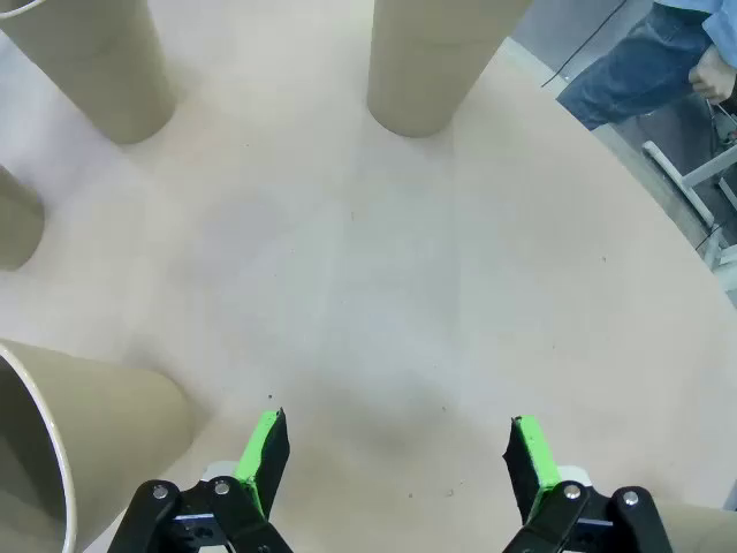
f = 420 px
For this image, determine the depth of the spot at [259, 194]. (in inches) Round it. Tell me briefly.
Around 10 in.
How far is the cup at [81, 427] from me, looking through this camera? (in inches) Round it. Tell me briefly.
Roughly 4 in from the viewpoint.
When you look at this picture and think about how far things are from the camera, which would you say is nearer, the spot at [577, 88] or the spot at [113, 525]? Answer in a sentence.
The spot at [113, 525] sits closer.
